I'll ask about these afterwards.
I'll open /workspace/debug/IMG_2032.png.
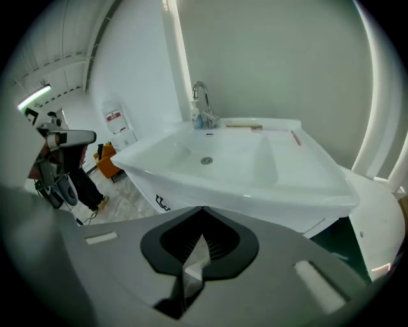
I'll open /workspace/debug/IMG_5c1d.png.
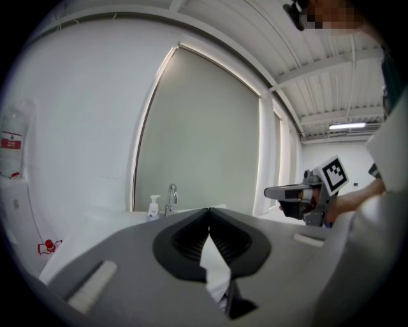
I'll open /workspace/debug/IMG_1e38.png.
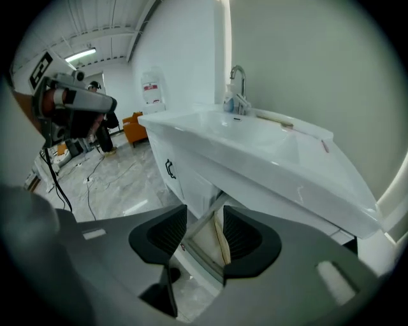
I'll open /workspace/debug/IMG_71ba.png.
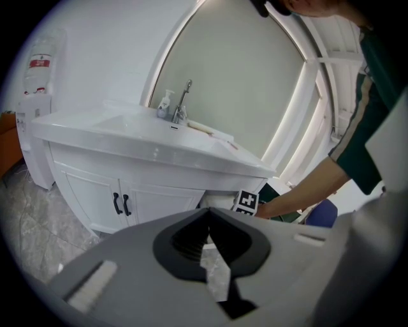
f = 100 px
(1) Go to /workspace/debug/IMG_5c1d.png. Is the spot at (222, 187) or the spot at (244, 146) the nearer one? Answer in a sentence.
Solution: Comparing the spot at (222, 187) and the spot at (244, 146), the smaller distance from the camera belongs to the spot at (222, 187).
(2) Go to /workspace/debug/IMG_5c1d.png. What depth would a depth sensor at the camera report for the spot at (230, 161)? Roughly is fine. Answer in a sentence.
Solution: The camera sees the spot at (230, 161) at a depth of 1046 millimetres.
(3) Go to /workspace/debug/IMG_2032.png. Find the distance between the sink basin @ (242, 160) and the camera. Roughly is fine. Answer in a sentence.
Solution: The camera depth at the sink basin @ (242, 160) is 476 millimetres.
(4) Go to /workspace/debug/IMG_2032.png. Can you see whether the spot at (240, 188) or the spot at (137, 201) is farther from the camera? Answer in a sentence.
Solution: Of the two, the spot at (240, 188) and the spot at (137, 201), the farther is the spot at (137, 201).
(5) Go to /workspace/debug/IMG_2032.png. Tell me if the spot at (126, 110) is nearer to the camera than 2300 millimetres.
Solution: Yes
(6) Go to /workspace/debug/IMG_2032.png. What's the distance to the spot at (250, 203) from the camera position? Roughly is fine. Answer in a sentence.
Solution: The range from the camera to the spot at (250, 203) is 166 millimetres.
